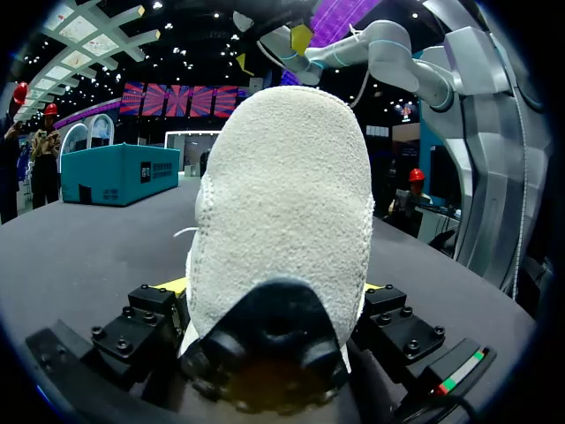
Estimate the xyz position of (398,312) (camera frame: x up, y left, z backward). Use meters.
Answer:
(-0.043, -0.053, -0.059)

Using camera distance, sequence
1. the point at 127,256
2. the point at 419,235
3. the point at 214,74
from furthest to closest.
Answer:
the point at 214,74 > the point at 419,235 > the point at 127,256

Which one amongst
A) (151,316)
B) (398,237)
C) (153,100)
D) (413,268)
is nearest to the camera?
(151,316)

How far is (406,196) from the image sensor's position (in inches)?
54.75

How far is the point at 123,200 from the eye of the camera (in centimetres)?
31.5

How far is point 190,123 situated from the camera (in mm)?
4585

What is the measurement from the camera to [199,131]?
4.751m

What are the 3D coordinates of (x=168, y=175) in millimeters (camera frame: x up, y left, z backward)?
(124, 366, -553)

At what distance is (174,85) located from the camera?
4.030 m

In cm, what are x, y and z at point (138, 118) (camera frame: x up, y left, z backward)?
(275.0, 407.6, -390.0)

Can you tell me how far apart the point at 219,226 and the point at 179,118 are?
5.844 metres

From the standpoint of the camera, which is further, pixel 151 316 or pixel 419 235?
pixel 419 235

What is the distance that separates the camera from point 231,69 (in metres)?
4.441

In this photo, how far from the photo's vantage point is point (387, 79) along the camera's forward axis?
1.078 ft

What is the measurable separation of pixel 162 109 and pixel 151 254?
19.529ft

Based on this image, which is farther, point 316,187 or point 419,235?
point 419,235

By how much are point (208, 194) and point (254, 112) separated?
3.3 centimetres

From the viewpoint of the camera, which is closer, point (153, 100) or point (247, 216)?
point (247, 216)

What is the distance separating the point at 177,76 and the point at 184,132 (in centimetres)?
192.4

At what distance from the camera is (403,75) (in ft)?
0.933

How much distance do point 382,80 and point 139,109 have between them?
20.272 feet

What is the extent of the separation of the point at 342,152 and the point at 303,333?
2.36 inches

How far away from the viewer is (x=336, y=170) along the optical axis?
2.31 inches
